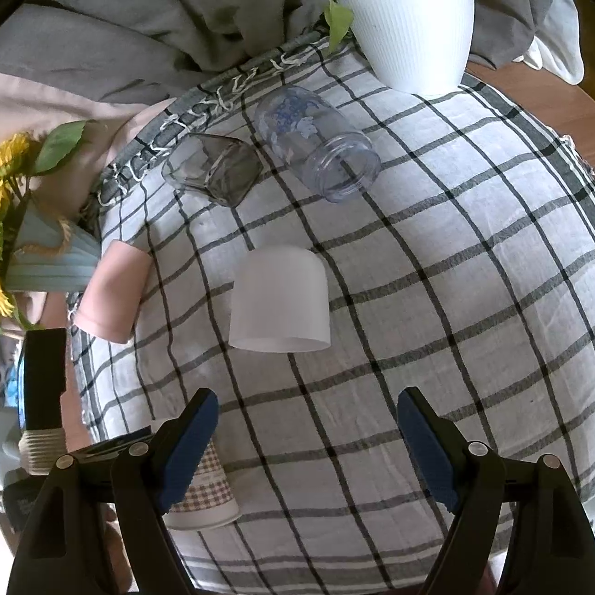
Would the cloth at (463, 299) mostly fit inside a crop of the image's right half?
Yes
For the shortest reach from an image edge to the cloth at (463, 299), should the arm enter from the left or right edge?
Right
